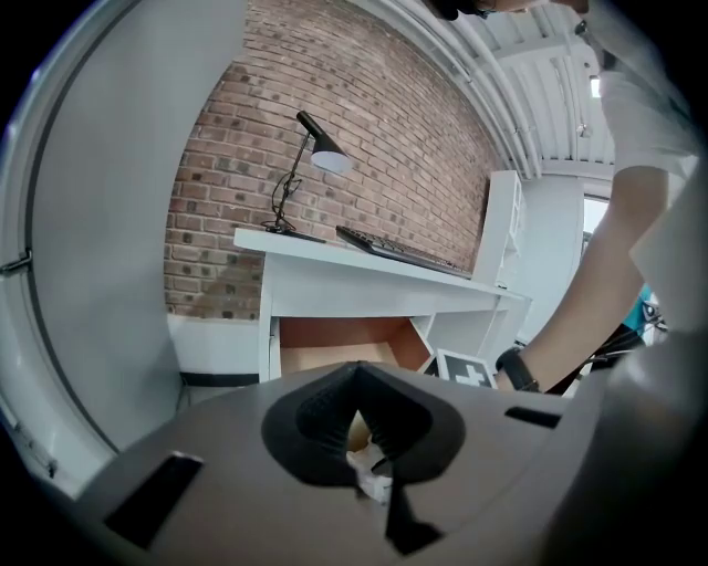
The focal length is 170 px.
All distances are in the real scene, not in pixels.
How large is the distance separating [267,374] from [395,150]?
107.5 centimetres

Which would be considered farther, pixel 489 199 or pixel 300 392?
pixel 489 199

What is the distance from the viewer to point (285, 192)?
0.533 metres

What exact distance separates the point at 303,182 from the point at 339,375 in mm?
729

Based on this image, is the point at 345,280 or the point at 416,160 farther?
the point at 416,160

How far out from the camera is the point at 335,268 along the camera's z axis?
0.189 meters

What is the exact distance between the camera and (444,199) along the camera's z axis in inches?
41.61

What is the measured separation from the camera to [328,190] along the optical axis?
0.671 m

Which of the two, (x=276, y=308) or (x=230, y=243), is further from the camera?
(x=230, y=243)

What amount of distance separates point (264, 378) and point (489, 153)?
254.3cm

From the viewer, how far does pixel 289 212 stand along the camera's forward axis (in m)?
0.621

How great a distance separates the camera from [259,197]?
0.547 meters

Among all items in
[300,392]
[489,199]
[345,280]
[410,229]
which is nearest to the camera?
[300,392]

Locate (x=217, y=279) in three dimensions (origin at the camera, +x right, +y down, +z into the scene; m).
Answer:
(-0.538, -0.015, 0.548)

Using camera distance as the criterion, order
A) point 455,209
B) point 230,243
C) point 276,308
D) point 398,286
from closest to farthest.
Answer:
point 276,308, point 398,286, point 230,243, point 455,209

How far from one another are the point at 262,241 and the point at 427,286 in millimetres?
261

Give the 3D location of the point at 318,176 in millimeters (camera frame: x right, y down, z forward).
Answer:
(-156, -453, 630)

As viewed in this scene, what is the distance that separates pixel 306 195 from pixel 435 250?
3.121 ft

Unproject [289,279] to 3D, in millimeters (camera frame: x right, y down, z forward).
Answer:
(-70, -4, 171)

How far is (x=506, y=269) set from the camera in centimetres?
147.4

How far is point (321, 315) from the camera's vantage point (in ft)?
0.672

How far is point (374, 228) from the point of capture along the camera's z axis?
84.0cm

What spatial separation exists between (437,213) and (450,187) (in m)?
0.278
